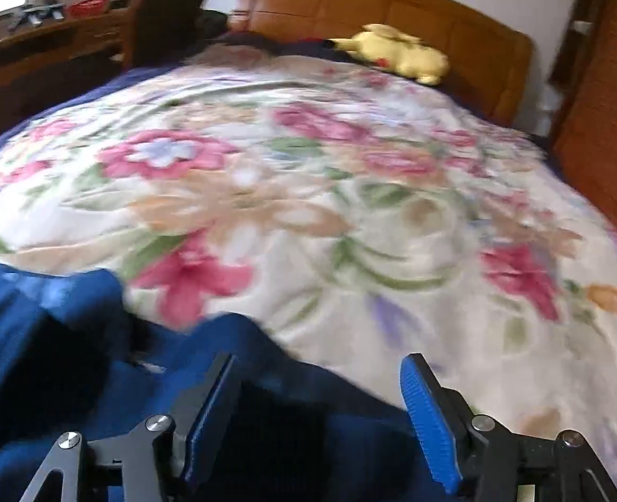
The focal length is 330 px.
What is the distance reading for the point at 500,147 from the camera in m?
0.835

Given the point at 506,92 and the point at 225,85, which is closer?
the point at 225,85

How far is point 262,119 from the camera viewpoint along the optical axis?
564mm

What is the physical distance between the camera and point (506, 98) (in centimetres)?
125.2

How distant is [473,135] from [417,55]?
0.454 meters

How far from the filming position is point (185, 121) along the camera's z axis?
503mm

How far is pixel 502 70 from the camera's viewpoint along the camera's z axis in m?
1.190

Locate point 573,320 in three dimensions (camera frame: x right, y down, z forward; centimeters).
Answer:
(31.7, 7.8, 29.3)

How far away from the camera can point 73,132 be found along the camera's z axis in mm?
434

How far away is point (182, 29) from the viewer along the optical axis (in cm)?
99.1

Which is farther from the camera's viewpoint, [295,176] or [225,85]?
[225,85]

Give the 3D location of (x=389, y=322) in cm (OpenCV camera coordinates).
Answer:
(6.4, 5.6, 25.0)

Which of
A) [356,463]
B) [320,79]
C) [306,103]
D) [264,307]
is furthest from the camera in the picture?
[320,79]

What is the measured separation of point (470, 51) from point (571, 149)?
2.292 ft

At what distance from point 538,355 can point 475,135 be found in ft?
2.702

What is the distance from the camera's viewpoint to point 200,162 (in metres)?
0.398

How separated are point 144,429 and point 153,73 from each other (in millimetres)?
991

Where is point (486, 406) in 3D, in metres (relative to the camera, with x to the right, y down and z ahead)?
(0.132, 0.114, 0.199)

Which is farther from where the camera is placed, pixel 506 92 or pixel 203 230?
pixel 506 92

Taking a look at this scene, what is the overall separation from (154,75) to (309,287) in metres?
0.839

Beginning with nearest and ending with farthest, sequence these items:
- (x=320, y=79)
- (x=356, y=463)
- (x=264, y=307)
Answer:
1. (x=356, y=463)
2. (x=264, y=307)
3. (x=320, y=79)

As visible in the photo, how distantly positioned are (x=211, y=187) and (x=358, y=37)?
111.8 cm

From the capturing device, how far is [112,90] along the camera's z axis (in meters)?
0.628
